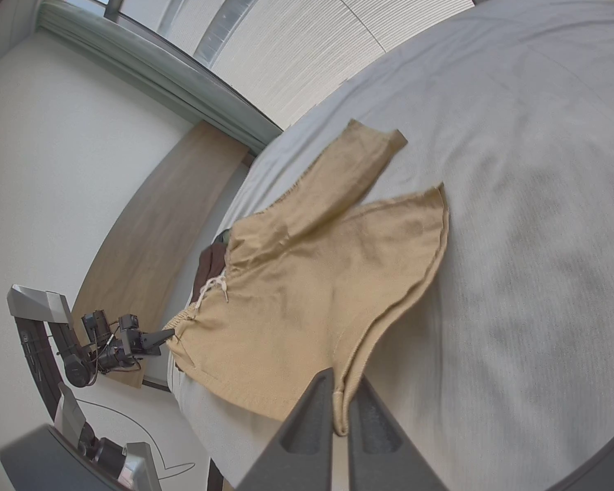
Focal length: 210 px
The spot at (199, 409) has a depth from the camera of 15.5 inches.
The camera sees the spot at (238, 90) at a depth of 46.2 inches.
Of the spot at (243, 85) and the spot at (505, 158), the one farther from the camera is the spot at (243, 85).
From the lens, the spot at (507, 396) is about 3.0 inches away.
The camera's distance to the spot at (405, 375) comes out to 5.5 inches.
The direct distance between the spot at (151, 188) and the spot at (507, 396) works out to 53.8 inches.
